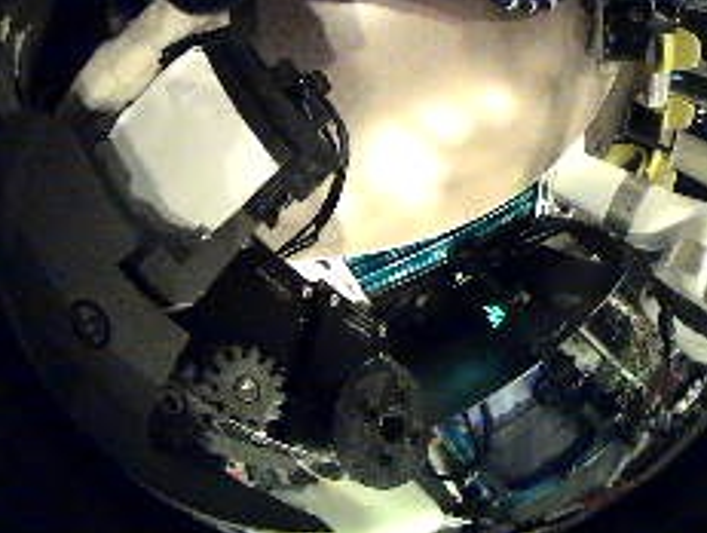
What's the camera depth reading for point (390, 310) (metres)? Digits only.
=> 0.408
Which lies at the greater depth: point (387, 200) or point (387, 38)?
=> point (387, 200)
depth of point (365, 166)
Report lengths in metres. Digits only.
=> 0.146
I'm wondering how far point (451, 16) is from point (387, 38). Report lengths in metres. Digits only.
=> 0.050
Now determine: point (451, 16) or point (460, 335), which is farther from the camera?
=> point (460, 335)
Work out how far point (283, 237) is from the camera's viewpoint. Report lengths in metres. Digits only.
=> 0.176
